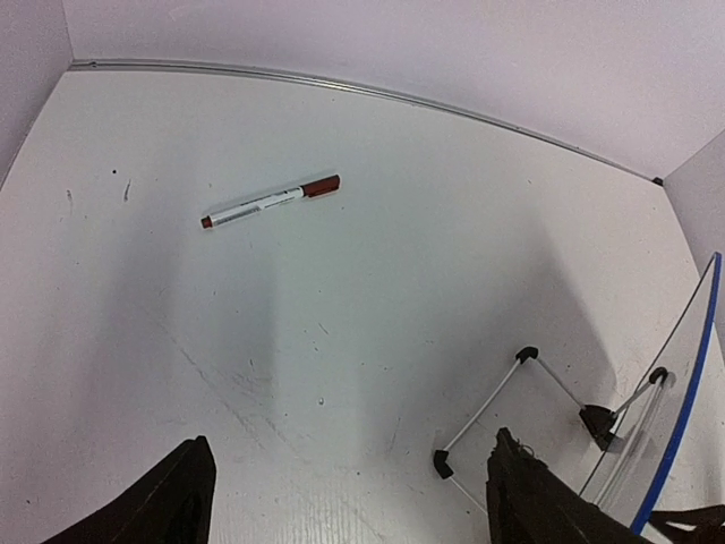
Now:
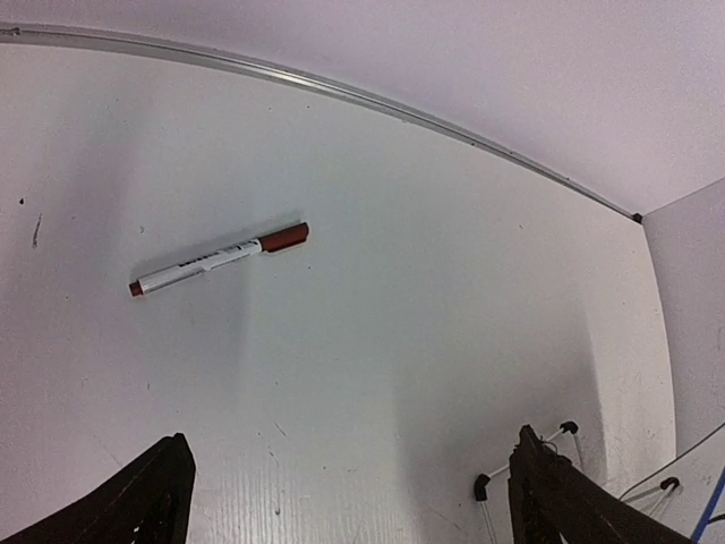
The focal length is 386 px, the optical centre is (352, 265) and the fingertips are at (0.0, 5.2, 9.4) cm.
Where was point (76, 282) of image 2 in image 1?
[159, 221]
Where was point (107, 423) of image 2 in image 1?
[179, 321]
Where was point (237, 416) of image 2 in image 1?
[286, 316]
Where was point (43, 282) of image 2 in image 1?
[133, 223]
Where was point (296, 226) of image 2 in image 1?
[330, 177]
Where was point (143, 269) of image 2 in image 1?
[212, 209]
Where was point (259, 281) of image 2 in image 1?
[301, 218]
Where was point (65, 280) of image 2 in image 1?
[150, 220]
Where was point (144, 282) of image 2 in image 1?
[213, 217]
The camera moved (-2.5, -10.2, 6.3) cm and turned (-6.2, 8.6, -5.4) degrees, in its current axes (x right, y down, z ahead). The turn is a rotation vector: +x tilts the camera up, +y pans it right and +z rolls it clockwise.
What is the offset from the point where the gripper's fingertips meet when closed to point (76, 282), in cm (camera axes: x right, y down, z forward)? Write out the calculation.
Same point in image 1: (159, 221)
Lens distortion: too large to triangulate
Depth ~ 21.9 cm
Right of the camera ~ -19.0 cm
Down from the camera ~ 1.2 cm
From the fingertips = (right, down, depth) - fingertips = (-19.0, 1.2, 21.9) - (0.0, 5.2, 9.4) = (-19.0, -4.0, 12.5) cm
Is that point where the fingertips would close? no
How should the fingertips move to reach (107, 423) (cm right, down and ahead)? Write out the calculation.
Same point in image 1: (179, 321)
Lens distortion: too large to triangulate
Depth ~ 20.1 cm
Right of the camera ~ -15.9 cm
Down from the camera ~ 10.2 cm
From the fingertips = (right, down, depth) - fingertips = (-15.9, 10.2, 20.1) - (0.0, 5.2, 9.4) = (-15.9, 5.0, 10.7) cm
Is that point where the fingertips would close? no
